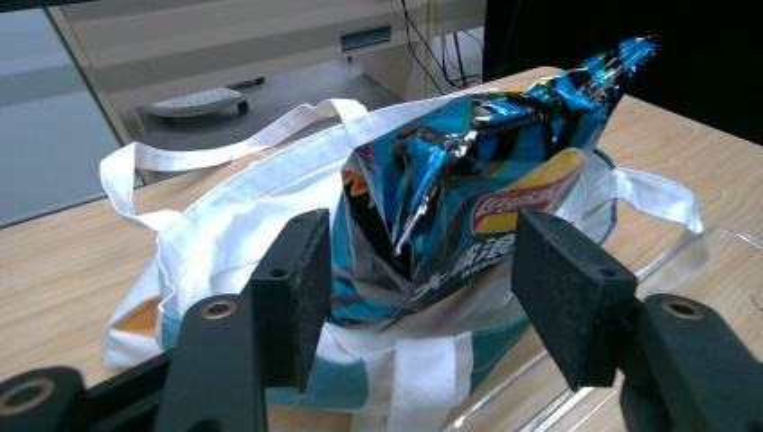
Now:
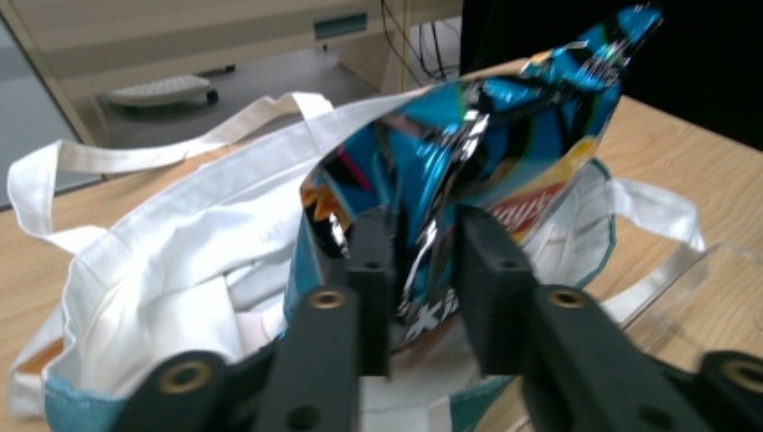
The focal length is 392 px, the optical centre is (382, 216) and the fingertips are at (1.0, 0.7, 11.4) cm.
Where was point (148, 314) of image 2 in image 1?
[214, 284]
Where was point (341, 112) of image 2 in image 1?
[374, 115]
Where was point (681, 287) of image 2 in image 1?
[680, 266]
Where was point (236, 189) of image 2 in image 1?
[283, 183]
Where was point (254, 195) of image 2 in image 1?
[297, 188]
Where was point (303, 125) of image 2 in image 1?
[341, 126]
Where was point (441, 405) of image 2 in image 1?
[465, 339]
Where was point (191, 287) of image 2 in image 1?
[245, 265]
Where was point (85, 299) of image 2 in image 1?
[170, 266]
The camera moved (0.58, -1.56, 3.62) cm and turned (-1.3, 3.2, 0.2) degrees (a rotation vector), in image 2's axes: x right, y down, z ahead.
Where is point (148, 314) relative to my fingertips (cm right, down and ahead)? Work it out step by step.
Same point in image 1: (214, 284)
Lens distortion: small
With the camera's turn undone = (214, 284) rotated by (1.3, -3.2, -0.2) degrees = (188, 277)
Parallax in x = 188 - 148 = 40 px
Pixels from centre = 188 - 382 = -194 px
Depth = (focal length * move right - pixels from centre * move ahead) / parallax = (392 * 0.58 - (-194) * 3.62) / 40 = (227.36 - (-702.28)) / 40 = 929.64 / 40 = 23.2 cm
Right of the camera: about -14.0 cm
Down from the camera: about 5.8 cm
From the fingertips = (right, down, depth) - fingertips = (-14.0, 5.8, 23.2) - (1.0, 0.7, 11.4) = (-15.0, 5.1, 11.8) cm
Would closing now pinch that exact spot? no
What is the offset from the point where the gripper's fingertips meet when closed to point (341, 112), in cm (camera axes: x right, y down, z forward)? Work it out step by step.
Same point in image 1: (374, 115)
Lens distortion: small
With the camera's turn undone = (374, 115) rotated by (1.3, -3.2, -0.2) degrees = (352, 105)
Parallax in x = 352 - 341 = 11 px
Pixels from centre = 352 - 382 = -30 px
Depth = (focal length * move right - pixels from centre * move ahead) / parallax = (392 * 0.58 - (-30) * 3.62) / 11 = (227.36 - (-108.6)) / 11 = 335.96 / 11 = 30.5 cm
Right of the camera = (x - centre x) * depth / focal length = (341 - 382) * 30.5 / 392 = -3.2 cm
Down from the camera = (y - centre y) * depth / focal length = (112 - 216) * 30.5 / 392 = -8.1 cm
From the fingertips = (right, down, depth) - fingertips = (-3.2, -8.1, 30.5) - (1.0, 0.7, 11.4) = (-4.2, -8.8, 19.1) cm
Would closing now pinch that exact spot? no
